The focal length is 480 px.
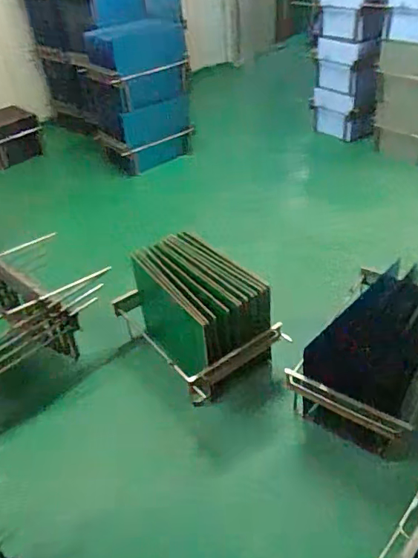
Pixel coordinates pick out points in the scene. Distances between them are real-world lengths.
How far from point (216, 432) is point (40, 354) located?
2.502 ft

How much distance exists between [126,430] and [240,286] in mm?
694

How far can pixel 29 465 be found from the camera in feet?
5.492

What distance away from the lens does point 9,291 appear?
1.938 metres

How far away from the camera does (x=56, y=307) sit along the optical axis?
1858 mm

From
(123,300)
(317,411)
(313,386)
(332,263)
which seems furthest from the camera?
(332,263)

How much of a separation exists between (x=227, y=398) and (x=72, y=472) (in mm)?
630

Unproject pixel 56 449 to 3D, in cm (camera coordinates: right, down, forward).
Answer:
(-55.5, 61.6, 171.3)

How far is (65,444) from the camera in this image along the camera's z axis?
1727mm

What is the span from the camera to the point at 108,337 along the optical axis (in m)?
1.998

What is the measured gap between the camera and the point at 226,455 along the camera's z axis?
1.724 metres

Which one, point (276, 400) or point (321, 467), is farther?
point (276, 400)

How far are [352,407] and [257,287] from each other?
530 millimetres

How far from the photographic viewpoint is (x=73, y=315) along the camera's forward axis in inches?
75.49

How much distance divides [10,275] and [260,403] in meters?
1.114

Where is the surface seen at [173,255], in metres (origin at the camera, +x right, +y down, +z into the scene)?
(-0.143, -0.092, 1.911)

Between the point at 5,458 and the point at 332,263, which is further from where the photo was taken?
the point at 332,263

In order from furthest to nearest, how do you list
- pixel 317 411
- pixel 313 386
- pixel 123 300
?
1. pixel 123 300
2. pixel 317 411
3. pixel 313 386

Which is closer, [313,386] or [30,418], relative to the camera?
[313,386]

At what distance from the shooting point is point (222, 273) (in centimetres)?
183.3

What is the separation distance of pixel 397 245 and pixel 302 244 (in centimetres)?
50.5

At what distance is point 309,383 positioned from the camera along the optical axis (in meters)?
1.581

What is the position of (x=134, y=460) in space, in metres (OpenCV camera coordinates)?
(-0.273, 0.660, 1.721)
